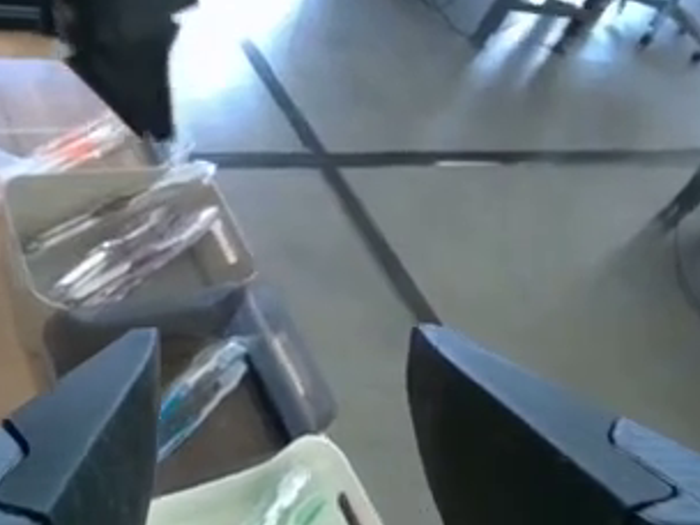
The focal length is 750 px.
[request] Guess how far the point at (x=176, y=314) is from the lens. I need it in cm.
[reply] 59.2 cm.
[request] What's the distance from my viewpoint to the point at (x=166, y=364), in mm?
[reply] 617 mm.
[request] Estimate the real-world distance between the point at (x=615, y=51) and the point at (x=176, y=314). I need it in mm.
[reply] 4081 mm.
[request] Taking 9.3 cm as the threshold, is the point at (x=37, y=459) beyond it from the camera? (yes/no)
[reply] No.
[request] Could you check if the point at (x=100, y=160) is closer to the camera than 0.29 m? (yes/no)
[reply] No.
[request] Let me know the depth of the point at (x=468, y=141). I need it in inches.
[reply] 115.0 in.
